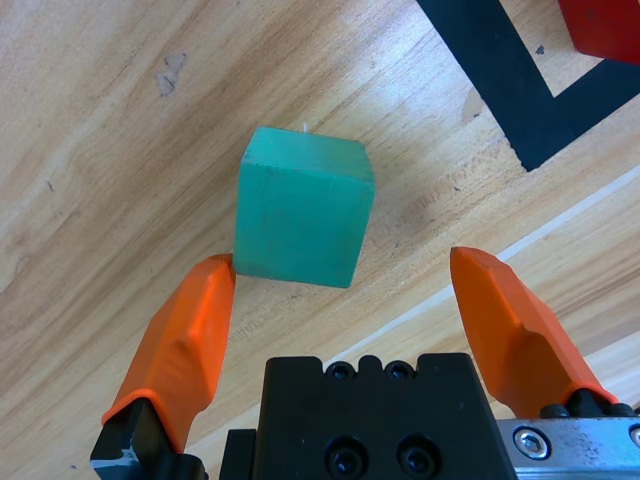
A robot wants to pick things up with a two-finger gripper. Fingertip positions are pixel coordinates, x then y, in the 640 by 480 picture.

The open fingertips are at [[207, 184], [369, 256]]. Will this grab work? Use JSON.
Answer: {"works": true}

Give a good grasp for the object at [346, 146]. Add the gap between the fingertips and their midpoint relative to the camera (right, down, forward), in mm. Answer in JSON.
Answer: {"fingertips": [[218, 179], [384, 204]], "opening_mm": 63, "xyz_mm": [-6, -19, 149]}

